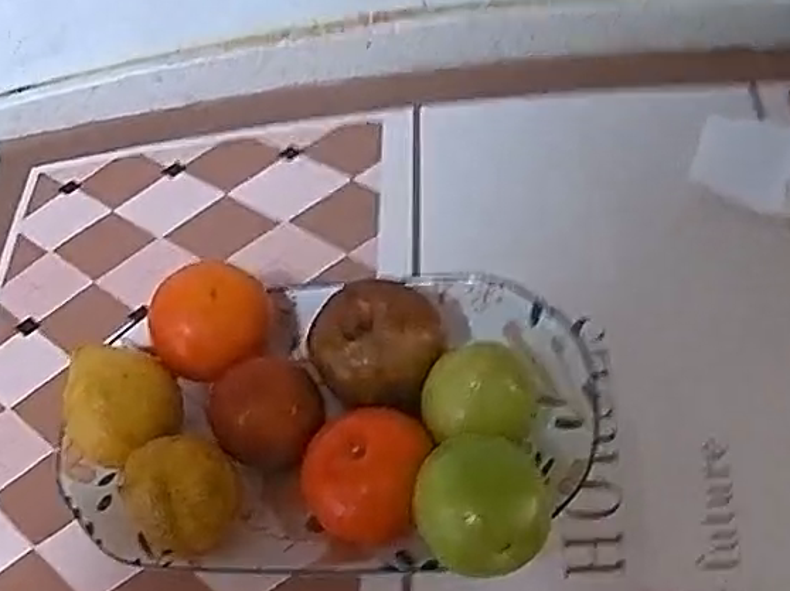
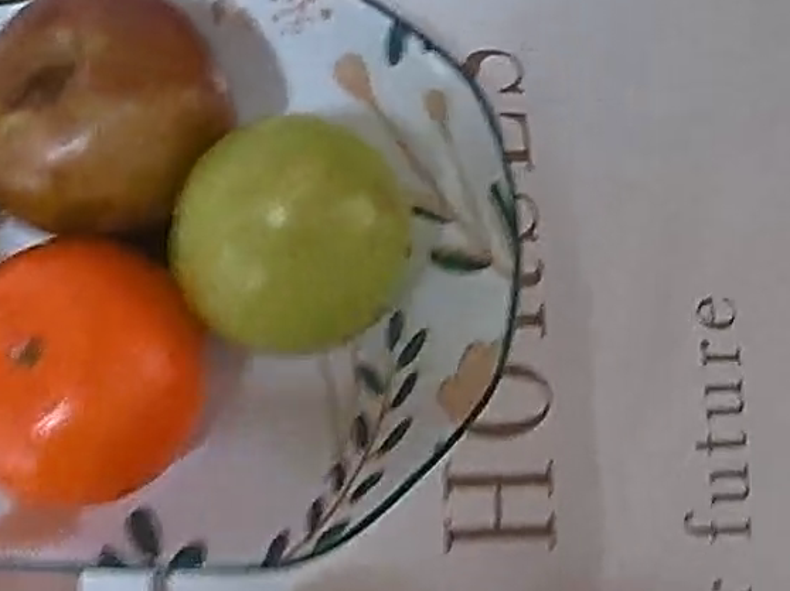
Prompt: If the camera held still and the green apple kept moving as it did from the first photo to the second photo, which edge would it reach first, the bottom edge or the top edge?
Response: the top edge

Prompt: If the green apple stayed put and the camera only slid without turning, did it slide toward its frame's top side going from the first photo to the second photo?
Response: no

